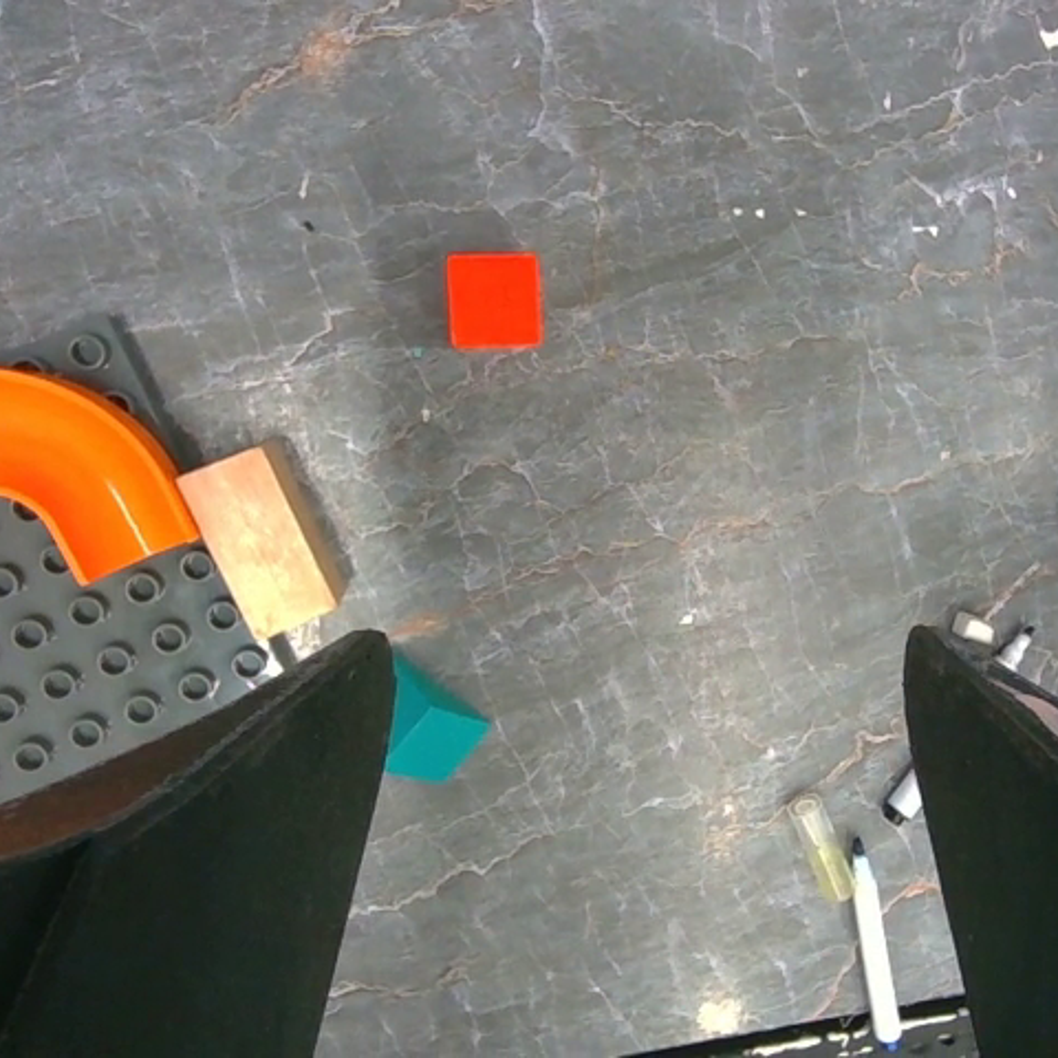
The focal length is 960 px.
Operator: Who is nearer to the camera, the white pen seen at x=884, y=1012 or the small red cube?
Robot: small red cube
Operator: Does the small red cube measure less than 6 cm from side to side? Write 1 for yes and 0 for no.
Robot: 1
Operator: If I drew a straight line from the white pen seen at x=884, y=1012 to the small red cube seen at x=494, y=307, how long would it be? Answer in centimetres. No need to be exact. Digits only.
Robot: 29
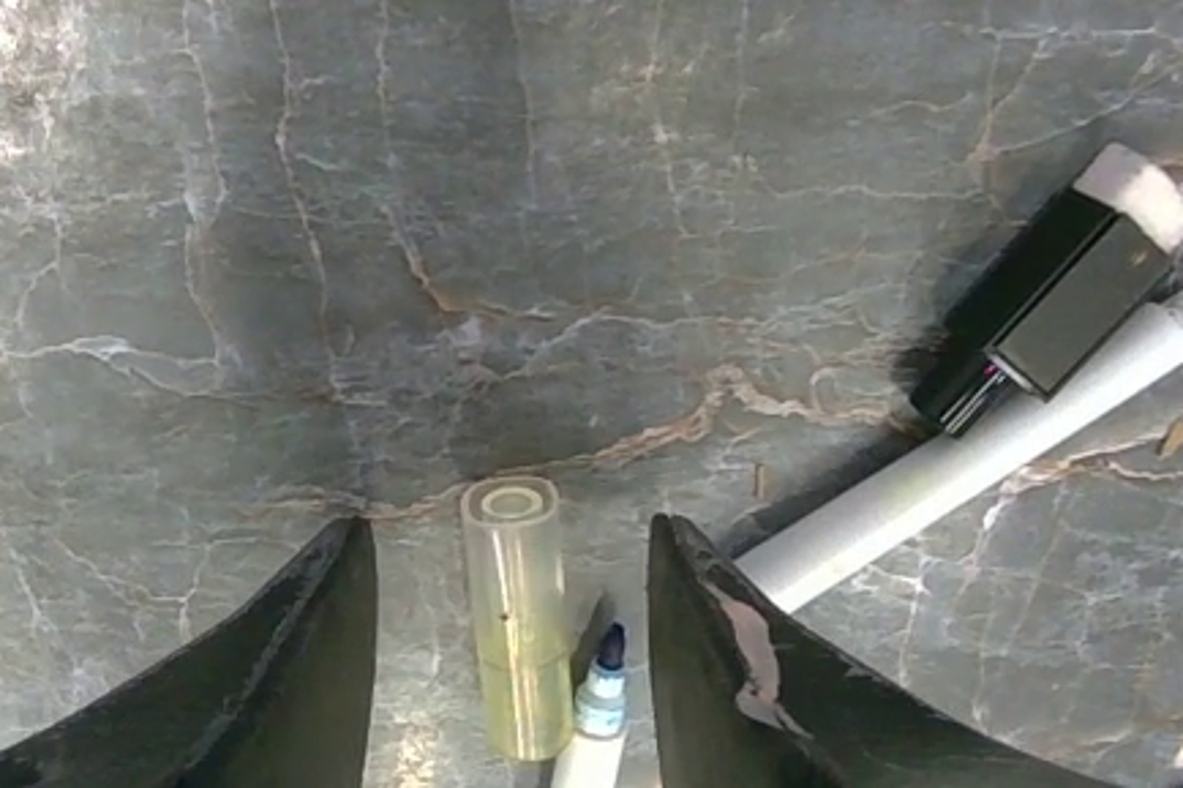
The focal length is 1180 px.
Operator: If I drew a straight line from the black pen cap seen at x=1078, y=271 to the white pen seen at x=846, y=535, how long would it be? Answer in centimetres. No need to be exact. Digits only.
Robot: 4
